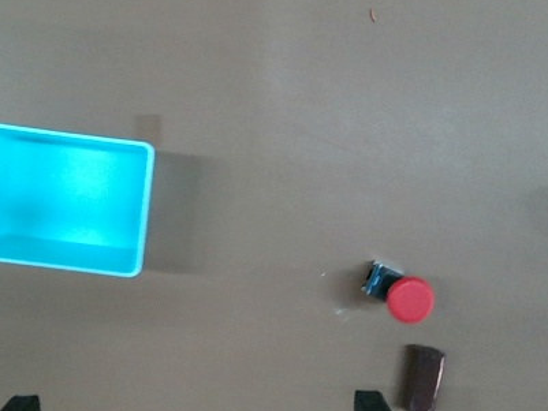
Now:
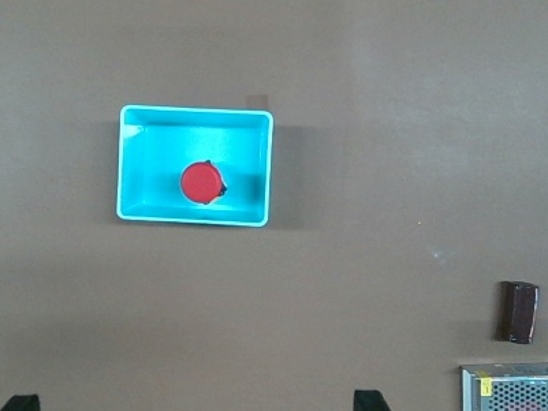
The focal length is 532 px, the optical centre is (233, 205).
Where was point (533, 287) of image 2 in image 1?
[439, 354]
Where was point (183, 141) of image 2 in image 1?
[57, 161]
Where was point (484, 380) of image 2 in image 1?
out of view
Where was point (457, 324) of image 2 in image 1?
[355, 388]
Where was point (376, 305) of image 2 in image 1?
[268, 363]
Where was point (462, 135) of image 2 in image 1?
[378, 181]
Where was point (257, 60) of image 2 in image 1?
[149, 74]
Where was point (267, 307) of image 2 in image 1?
[144, 360]
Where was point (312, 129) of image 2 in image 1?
[208, 159]
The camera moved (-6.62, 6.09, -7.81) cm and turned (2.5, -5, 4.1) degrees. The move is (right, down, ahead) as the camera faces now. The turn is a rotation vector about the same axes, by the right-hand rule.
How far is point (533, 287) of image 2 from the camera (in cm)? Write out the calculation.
Match in image 1: (439, 354)
Lens distortion: small
With the camera's turn undone = (439, 354) rotated by (-2.5, 5, -4.1) degrees = (509, 368)
Disparity in y = 368 − 287 = 81 px
Pixels from centre = 368 − 205 = 163 px
Depth = (focal length × move down − pixels from centre × move ahead) ÷ disparity = (532 × 6.09 − 163 × (-7.81)) ÷ 81 = (3239.88 − (-1273.03)) ÷ 81 = 4512.91 ÷ 81 = 55.7 cm
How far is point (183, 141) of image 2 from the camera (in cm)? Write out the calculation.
Match in image 1: (57, 161)
Lens distortion: small
With the camera's turn undone = (57, 161) rotated by (-2.5, 5, -4.1) degrees = (106, 196)
Disparity in x = 106 − 183 = -77 px
Pixels from centre = 106 − 233 = -127 px
Depth = (focal length × move right − pixels from centre × move ahead) ÷ disparity = (532 × (-6.62) − (-127) × (-7.81)) ÷ (-77) = (-3521.84 − 991.87) ÷ (-77) = -4513.71 ÷ (-77) = 58.6 cm
